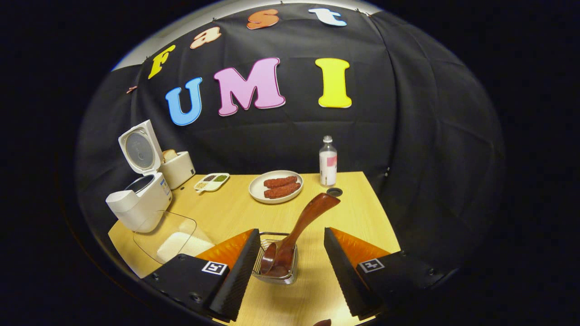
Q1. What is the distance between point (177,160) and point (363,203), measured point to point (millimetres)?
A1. Looks like 882 millimetres.

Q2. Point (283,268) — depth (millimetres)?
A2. 165 millimetres.

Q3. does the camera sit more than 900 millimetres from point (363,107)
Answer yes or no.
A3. no

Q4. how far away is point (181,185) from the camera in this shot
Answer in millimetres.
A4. 639 millimetres.

